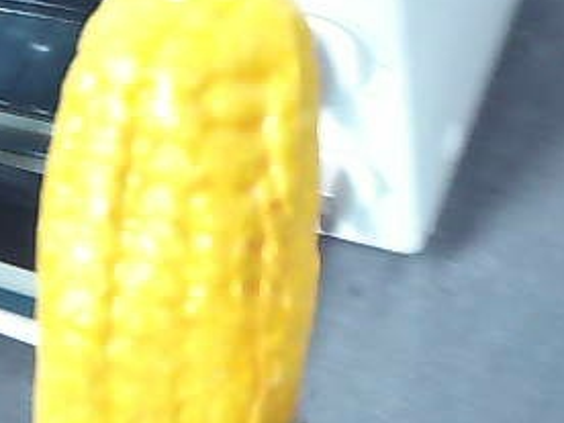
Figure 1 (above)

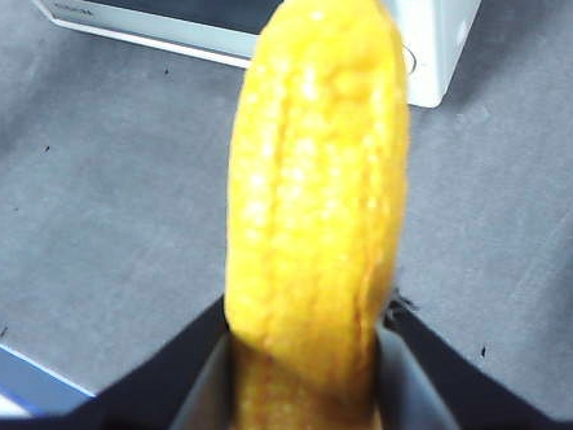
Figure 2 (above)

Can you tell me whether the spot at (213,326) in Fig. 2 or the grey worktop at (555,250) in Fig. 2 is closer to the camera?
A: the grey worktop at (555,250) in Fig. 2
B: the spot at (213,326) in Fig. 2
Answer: B
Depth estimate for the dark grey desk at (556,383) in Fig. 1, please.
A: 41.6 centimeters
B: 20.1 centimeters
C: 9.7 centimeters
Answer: A
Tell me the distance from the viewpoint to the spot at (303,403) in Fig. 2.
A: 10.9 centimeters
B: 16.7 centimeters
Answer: A
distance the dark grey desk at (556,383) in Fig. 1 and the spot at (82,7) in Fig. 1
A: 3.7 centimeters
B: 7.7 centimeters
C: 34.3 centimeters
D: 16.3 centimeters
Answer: C
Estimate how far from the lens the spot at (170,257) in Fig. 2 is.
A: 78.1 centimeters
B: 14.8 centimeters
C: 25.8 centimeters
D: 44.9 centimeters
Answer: D
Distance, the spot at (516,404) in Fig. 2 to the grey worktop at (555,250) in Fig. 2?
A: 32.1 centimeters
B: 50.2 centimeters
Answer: A
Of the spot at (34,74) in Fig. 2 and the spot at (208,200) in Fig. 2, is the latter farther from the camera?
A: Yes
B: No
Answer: B
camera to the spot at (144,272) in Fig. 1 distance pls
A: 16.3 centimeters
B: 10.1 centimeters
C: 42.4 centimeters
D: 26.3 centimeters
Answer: B
